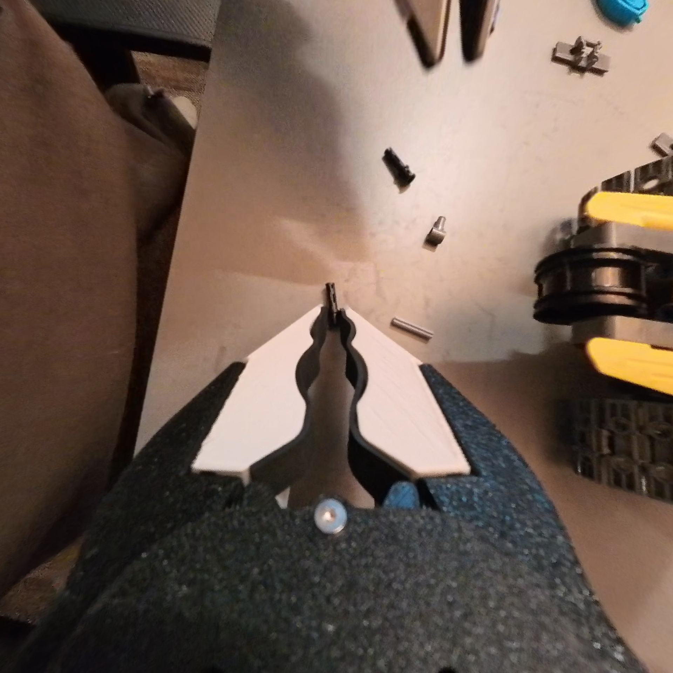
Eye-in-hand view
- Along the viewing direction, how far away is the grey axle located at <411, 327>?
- 15.5cm
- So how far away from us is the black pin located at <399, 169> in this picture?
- 16.5cm
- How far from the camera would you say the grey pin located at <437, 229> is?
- 16.0cm
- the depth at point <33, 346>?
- 11.4cm
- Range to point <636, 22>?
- 19.5cm
